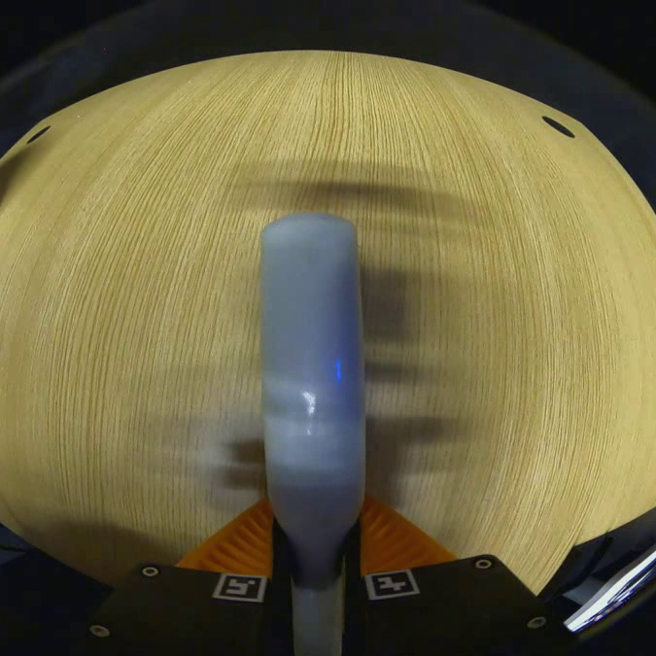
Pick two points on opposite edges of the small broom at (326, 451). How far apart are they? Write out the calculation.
Real size ≈ 3.4 cm
Edge pixels: (264, 453), (364, 450)
Apparent size = sqrt((364 - 264)^2 + (453 - 450)^2) = 100 px
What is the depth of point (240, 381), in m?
0.140
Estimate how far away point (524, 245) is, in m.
0.146
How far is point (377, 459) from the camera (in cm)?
13.5
